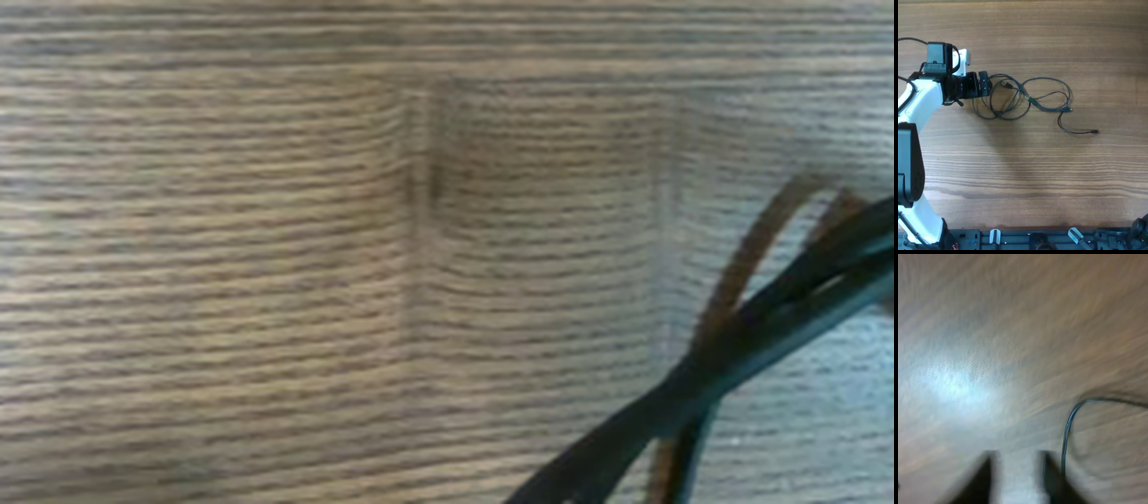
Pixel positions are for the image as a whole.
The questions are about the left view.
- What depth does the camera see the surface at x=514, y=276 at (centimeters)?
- It's about 14 centimeters away.
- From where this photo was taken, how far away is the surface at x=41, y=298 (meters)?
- 0.12 meters from the camera.
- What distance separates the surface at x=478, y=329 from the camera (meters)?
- I'd estimate 0.14 meters.
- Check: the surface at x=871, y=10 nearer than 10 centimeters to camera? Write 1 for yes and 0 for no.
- 0
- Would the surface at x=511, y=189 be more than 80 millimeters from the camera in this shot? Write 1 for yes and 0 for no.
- 1
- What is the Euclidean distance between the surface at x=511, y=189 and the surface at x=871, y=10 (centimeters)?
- About 7 centimeters.
